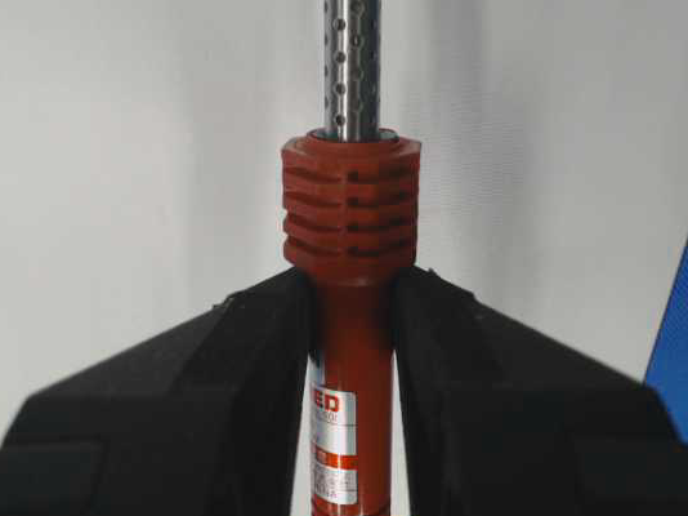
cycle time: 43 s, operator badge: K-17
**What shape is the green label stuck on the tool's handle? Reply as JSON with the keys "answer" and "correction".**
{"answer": null, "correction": "The label on the handle isn't green; it is mostly white or silver with some red."}

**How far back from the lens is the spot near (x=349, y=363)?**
15.3 centimetres

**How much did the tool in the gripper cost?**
The photo can't show what the tool cost.

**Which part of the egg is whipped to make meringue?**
The egg white

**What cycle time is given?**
43 s

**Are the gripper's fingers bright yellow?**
No, they're black.

